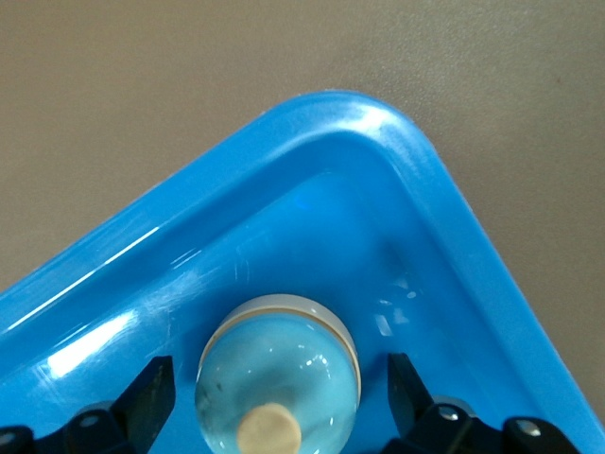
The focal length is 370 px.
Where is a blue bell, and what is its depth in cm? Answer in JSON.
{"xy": [279, 377], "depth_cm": 12.1}
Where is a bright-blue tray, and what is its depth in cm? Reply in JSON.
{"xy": [378, 128], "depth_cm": 11.3}
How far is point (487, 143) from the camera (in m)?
0.144
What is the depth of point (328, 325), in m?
0.138
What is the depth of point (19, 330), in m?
0.125
